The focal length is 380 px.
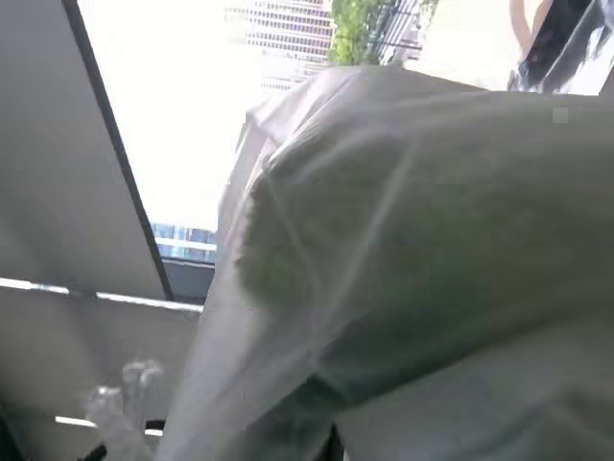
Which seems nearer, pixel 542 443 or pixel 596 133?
pixel 542 443

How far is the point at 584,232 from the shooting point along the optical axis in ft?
0.212

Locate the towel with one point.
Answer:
(402, 231)

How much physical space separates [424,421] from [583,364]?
0.084 feet

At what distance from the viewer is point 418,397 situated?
63 millimetres

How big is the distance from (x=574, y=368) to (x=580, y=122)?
50 millimetres

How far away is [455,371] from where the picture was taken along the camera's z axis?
63mm

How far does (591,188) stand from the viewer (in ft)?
0.219

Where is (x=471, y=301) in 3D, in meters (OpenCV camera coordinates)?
(0.029, 0.012, 0.065)

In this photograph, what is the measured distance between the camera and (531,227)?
0.066 meters

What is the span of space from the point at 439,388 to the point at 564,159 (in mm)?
49

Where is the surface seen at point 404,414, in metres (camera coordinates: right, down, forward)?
(0.017, 0.030, 0.062)

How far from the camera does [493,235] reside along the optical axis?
67mm

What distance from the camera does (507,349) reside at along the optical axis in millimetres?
62

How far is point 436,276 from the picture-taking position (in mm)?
67
